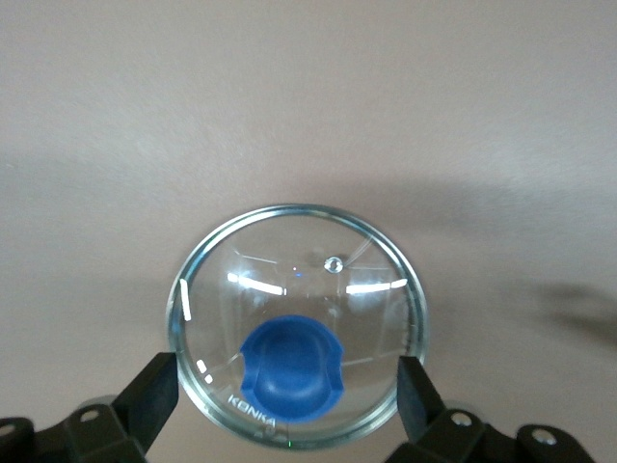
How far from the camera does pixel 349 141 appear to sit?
239 mm

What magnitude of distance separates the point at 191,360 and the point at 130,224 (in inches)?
4.04

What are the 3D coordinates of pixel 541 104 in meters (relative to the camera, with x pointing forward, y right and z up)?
(0.235, 0.146, 0.083)

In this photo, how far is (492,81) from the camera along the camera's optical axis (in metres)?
0.233

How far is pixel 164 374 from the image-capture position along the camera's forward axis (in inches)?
5.37

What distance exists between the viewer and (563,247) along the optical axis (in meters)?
0.250

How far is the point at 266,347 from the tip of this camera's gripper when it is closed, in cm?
4.1

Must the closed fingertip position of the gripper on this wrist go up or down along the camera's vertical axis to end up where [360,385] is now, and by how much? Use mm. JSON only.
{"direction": "down", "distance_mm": 44}

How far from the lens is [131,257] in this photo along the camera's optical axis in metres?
0.250

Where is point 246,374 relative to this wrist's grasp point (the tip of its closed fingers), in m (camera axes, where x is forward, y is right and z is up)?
(0.041, -0.026, -0.014)

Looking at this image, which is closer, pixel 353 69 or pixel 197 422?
pixel 353 69

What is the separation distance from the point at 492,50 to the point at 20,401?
1.310ft

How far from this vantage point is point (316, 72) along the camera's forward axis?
0.763ft

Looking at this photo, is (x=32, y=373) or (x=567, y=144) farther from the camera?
(x=32, y=373)

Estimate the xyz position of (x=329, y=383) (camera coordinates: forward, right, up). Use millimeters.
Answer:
(204, 10, -81)

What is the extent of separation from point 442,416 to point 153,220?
0.209 m

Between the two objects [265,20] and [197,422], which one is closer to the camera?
[265,20]

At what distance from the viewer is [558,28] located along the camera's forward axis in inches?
9.00

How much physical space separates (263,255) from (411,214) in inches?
3.99

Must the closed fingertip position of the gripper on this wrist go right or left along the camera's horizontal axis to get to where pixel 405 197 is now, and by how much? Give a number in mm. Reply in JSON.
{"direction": "right", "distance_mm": 72}

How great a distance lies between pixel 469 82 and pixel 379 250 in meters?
0.120

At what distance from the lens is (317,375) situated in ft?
0.667

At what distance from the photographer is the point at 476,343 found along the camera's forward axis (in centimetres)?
26.0

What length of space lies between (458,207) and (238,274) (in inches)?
6.01

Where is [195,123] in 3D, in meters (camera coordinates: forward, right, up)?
(0.237, -0.074, 0.071)
